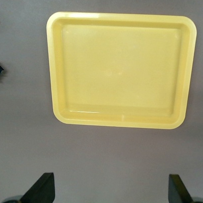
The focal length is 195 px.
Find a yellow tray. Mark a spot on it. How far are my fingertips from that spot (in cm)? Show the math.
Where the fingertips would meet: at (113, 178), depth ≈ 16.4 cm
Yellow tray: at (120, 69), depth ≈ 48.1 cm
Ahead = object depth - fingertip depth = 48.1 - 16.4 = 31.7 cm
Right of the fingertips ≈ -0.3 cm
Down from the fingertips ≈ -15.3 cm
Distance = sqrt(ahead^2 + right^2 + down^2) = sqrt(31.7^2 + (-0.3)^2 + (-15.3)^2) = 35.2 cm
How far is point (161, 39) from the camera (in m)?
0.455
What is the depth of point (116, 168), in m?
0.569
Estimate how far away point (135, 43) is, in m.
0.461
